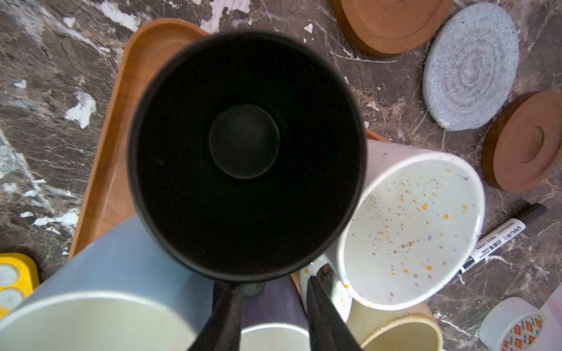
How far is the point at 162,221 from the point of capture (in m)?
0.077

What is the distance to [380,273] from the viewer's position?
0.136 metres

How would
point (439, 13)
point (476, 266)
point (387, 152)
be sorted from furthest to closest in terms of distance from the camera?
point (476, 266) > point (439, 13) > point (387, 152)

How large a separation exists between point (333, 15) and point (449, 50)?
11.5cm

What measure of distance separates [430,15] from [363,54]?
0.060 metres

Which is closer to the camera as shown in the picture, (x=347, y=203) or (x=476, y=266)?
(x=347, y=203)

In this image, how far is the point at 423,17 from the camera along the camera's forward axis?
0.164 m

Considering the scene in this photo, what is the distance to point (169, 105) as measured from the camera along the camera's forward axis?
0.244 feet

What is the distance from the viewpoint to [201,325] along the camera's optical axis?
0.288ft

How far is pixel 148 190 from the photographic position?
73 mm

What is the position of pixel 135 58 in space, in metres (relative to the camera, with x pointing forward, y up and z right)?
(0.135, 0.075, -0.095)

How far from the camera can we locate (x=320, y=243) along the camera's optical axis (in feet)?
0.288

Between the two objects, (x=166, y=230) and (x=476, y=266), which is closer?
(x=166, y=230)

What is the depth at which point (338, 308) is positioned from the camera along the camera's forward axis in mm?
121

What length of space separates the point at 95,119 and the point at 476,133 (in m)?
0.365

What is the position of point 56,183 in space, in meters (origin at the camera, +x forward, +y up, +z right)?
(0.152, -0.006, -0.169)

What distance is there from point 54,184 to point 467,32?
0.371 meters

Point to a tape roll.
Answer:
(511, 325)
